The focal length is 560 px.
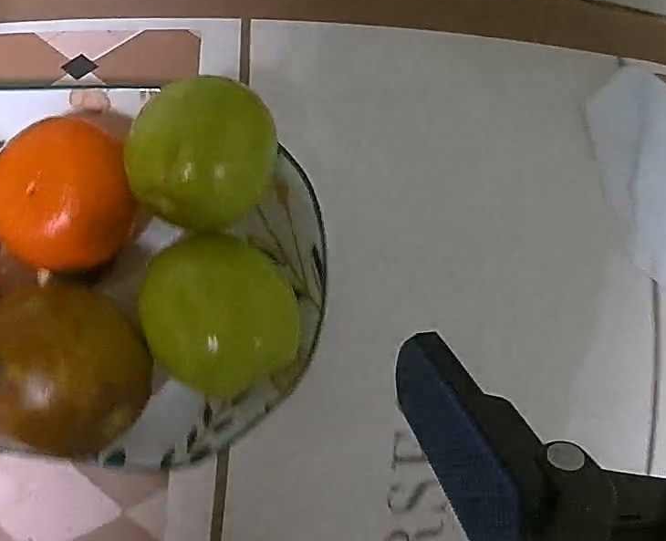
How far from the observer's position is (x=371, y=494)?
23.9cm

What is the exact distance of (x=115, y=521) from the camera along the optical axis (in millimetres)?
219

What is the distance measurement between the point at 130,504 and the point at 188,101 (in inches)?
6.73

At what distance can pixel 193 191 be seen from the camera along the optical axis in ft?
0.58

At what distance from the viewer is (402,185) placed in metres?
0.26

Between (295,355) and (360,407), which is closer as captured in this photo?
(295,355)

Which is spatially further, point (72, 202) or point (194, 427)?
point (194, 427)

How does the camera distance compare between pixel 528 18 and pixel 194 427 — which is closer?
pixel 194 427

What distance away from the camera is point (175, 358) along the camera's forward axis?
0.18m

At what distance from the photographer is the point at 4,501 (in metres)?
0.21

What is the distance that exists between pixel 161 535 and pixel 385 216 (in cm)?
17.4

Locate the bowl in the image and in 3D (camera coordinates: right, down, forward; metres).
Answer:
(305, 202), at (-0.011, -0.027, 0.223)

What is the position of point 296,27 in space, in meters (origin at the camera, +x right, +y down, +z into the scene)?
(-0.015, -0.120, 0.264)

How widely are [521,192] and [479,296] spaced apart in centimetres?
5.6

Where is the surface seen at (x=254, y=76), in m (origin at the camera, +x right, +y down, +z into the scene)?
(-0.036, -0.093, 0.257)

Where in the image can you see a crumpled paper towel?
[665, 175]

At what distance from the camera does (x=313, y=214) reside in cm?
22.3

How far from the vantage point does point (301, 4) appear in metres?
0.27

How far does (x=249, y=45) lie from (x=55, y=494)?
0.765ft
